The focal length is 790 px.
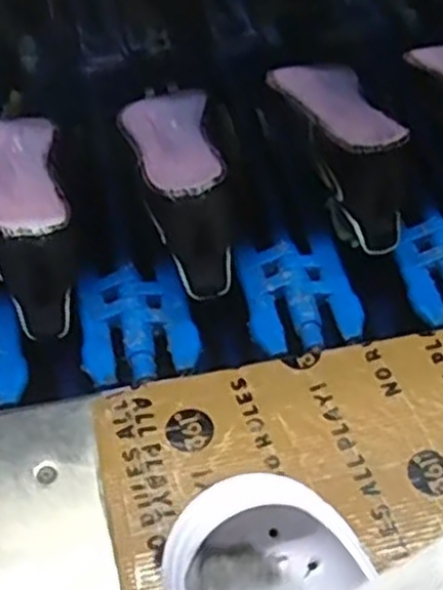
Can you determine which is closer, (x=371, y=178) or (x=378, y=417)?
(x=378, y=417)

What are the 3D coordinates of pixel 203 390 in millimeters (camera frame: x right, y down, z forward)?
(-13, 70, 571)

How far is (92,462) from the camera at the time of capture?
541mm

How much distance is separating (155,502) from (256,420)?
0.093 metres

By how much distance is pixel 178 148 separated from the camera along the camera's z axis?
65.8 cm

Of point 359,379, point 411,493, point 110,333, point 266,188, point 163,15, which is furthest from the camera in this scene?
point 163,15

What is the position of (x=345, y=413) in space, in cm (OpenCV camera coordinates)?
(8.9, 8.5, 55.9)

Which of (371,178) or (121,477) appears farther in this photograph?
(371,178)

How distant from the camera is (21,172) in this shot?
655mm

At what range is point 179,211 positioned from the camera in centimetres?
60.1

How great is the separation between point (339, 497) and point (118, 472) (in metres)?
0.152

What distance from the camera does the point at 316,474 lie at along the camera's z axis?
0.531 meters

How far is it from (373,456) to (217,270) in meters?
0.190

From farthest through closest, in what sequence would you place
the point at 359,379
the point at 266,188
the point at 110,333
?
1. the point at 266,188
2. the point at 110,333
3. the point at 359,379

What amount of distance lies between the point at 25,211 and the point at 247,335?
0.651ft

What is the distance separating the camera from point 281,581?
0.310m

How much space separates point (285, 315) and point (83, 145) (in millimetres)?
275

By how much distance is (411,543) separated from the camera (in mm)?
497

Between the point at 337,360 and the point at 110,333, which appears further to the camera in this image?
the point at 110,333

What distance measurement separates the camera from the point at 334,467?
53.4 centimetres

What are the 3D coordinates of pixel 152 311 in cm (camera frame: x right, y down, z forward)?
(-5.7, 1.5, 66.2)

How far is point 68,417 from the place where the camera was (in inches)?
22.17

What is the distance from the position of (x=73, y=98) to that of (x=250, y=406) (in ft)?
1.354
